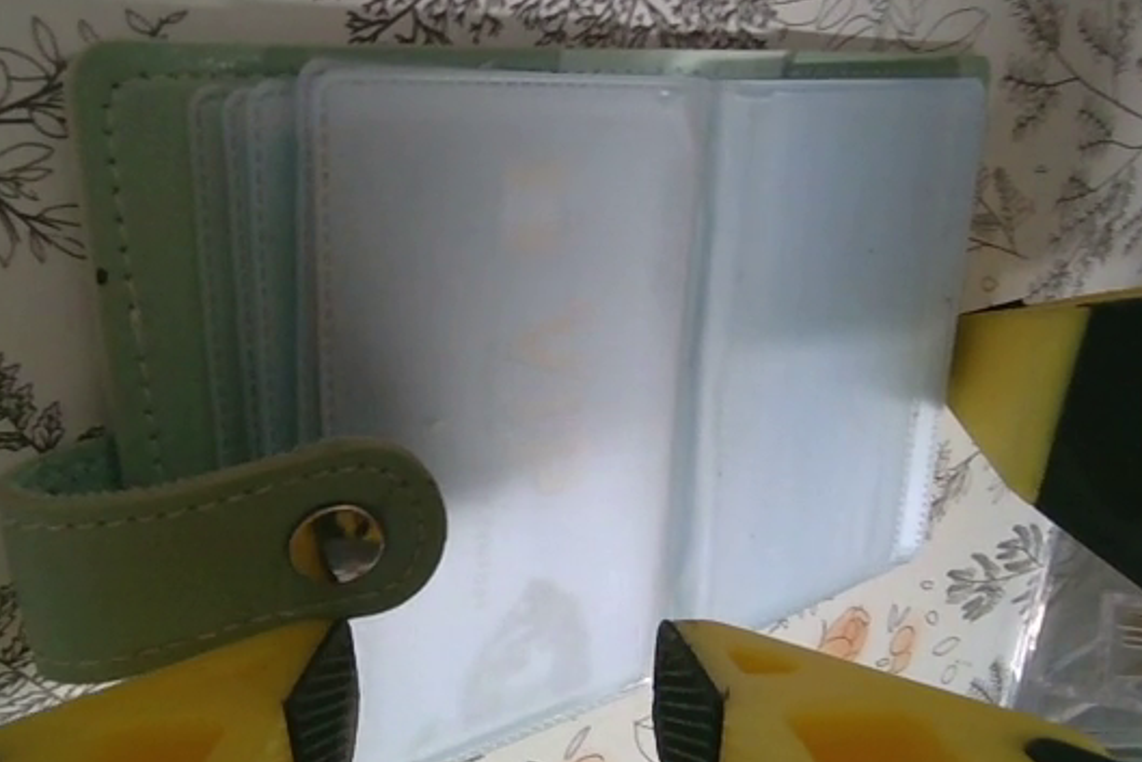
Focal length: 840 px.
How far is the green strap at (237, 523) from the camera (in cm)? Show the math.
Physical size ≈ 4.2 cm
Edge pixels: (14, 581), (430, 475)
Size in the image = √((430 − 14)² + (581 − 475)²) = 429 px
Distance from the camera = focal length × physical size ÷ size in the image = 840 × 4.2 ÷ 429 = 8.2 cm
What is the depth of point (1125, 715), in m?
0.23
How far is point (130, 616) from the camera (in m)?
0.08
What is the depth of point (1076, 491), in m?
0.14
